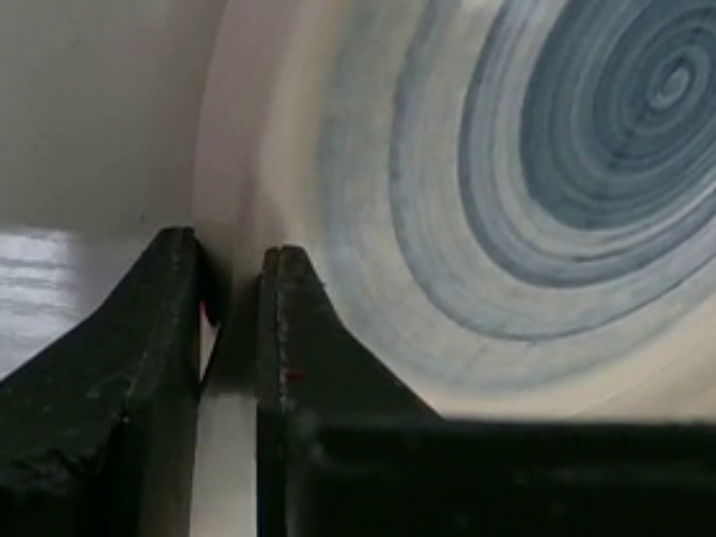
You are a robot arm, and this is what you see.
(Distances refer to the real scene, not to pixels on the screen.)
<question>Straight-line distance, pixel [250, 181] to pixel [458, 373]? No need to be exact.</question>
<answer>8 centimetres.</answer>
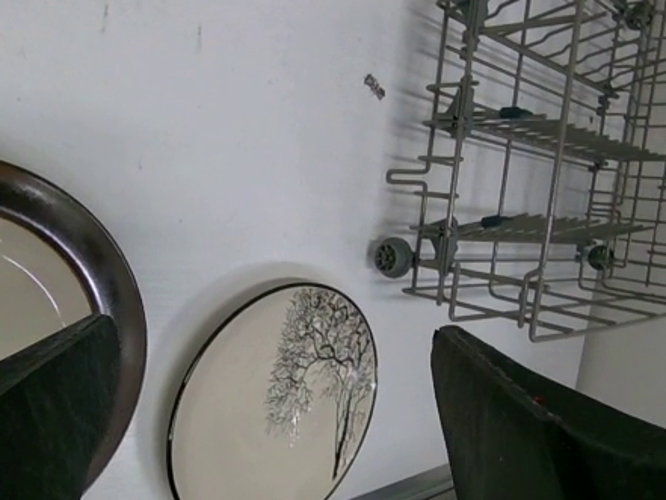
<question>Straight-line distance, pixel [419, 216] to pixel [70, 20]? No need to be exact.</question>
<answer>36 centimetres.</answer>
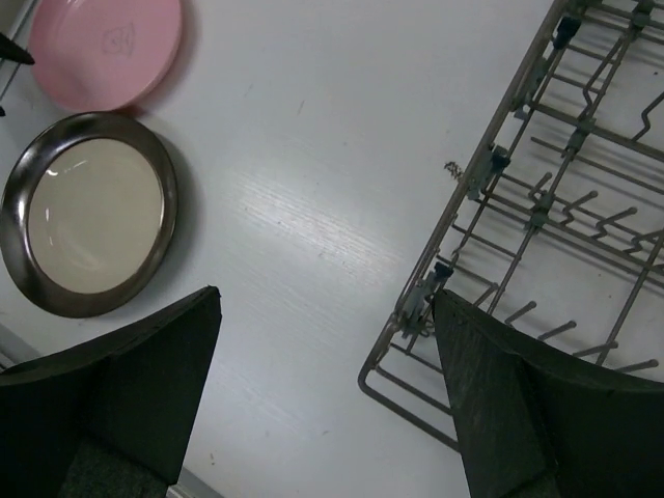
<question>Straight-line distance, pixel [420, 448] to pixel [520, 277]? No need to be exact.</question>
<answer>18 centimetres.</answer>
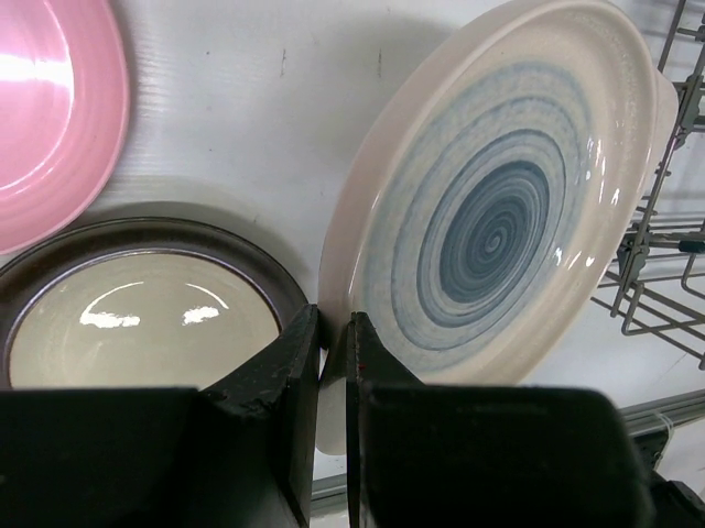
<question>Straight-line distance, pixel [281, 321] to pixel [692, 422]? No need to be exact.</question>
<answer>70 centimetres.</answer>
